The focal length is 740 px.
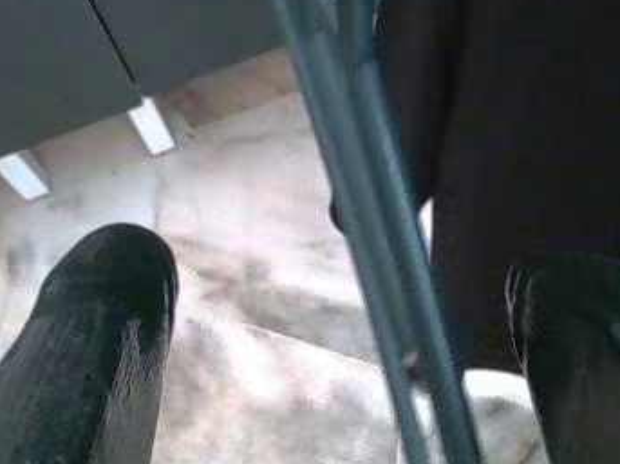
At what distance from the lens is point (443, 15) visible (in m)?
0.30

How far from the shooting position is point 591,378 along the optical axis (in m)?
0.08

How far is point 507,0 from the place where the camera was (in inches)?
10.64

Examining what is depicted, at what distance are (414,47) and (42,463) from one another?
28.7cm

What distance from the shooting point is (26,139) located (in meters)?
0.82

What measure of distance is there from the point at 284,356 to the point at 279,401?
0.183 feet

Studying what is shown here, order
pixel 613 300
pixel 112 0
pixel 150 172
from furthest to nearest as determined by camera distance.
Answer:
pixel 150 172 > pixel 112 0 > pixel 613 300

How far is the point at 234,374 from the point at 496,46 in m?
0.67

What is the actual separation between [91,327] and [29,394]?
1.0 centimetres

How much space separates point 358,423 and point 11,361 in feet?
2.66

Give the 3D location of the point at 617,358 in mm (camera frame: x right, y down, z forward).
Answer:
(30, 12, 71)

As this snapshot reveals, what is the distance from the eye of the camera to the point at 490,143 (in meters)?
0.34

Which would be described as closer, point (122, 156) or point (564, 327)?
point (564, 327)

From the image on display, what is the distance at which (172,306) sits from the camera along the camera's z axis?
3.71 inches

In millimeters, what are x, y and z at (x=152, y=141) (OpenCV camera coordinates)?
(-223, -128, 1032)

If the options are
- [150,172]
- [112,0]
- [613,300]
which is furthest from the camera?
[150,172]

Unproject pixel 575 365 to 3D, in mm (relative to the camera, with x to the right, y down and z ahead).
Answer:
(29, 15, 80)

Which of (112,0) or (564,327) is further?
(112,0)

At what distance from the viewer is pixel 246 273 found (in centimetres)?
95.5

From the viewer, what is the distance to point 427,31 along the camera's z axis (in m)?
0.31

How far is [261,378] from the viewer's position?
2.910 feet

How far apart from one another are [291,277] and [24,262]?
38.0cm
